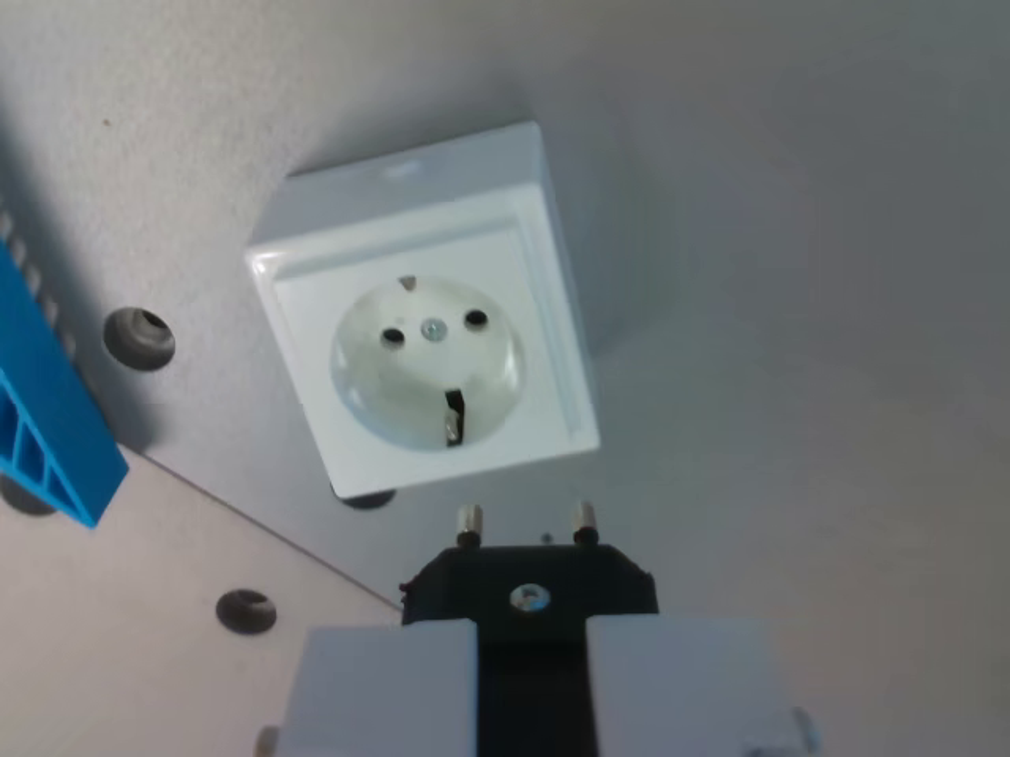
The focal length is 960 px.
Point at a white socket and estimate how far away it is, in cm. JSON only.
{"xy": [412, 268], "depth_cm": 18.7}
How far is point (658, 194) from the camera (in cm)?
23.2
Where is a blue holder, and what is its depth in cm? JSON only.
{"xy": [57, 445], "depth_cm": 23.4}
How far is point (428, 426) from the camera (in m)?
0.211
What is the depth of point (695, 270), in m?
0.241
